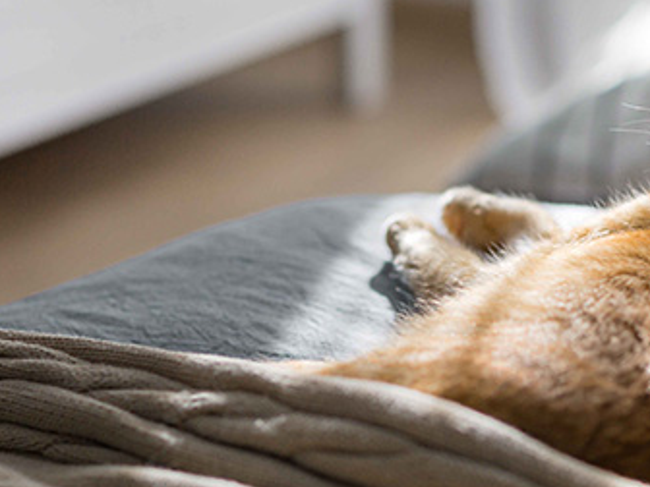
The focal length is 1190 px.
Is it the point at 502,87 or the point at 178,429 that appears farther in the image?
the point at 502,87

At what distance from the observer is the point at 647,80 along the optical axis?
72.0 inches

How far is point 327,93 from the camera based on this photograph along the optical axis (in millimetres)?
3479

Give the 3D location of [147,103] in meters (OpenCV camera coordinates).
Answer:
(-0.49, -0.39, 3.32)

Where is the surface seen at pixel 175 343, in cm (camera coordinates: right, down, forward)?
(-14, 9, 110)

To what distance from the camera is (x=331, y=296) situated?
46.9 inches

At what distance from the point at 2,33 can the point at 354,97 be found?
1.32 m

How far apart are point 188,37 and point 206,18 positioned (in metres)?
0.07

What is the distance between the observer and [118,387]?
90 centimetres

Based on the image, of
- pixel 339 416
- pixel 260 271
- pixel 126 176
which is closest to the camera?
pixel 339 416

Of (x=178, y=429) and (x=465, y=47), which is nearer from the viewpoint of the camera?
(x=178, y=429)

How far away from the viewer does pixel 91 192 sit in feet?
9.02

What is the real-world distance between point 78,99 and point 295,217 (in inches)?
46.2

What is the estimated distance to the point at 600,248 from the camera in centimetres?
110

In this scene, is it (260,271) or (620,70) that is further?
(620,70)

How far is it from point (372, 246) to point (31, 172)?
1.70 metres

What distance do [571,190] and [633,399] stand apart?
98cm

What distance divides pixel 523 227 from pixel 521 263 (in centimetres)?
18

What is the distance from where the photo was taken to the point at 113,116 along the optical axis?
127 inches

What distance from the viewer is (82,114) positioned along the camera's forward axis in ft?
8.13

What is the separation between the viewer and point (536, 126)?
1.85 metres

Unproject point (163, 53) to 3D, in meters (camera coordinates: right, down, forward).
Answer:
(-0.36, -0.42, 2.65)

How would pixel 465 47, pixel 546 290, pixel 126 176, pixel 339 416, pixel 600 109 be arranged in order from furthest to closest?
pixel 465 47 → pixel 126 176 → pixel 600 109 → pixel 546 290 → pixel 339 416
